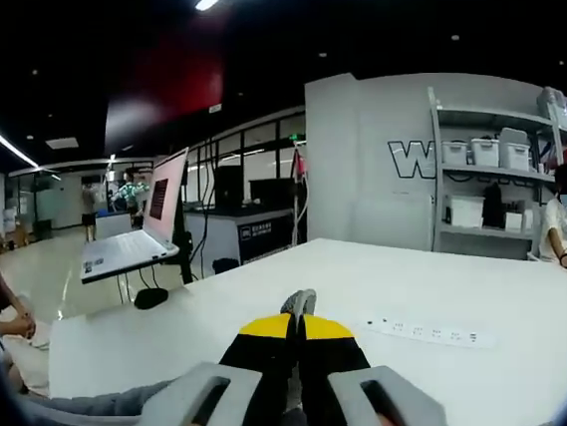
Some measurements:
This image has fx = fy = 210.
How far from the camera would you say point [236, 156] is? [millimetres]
About 4685 mm.
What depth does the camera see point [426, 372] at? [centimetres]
The depth is 18.7 cm.
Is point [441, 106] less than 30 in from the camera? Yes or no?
No
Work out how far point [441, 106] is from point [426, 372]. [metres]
The distance is about 2.063 m.
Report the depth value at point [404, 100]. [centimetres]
204.1 cm, roughly.
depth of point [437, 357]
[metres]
Around 0.208 m.
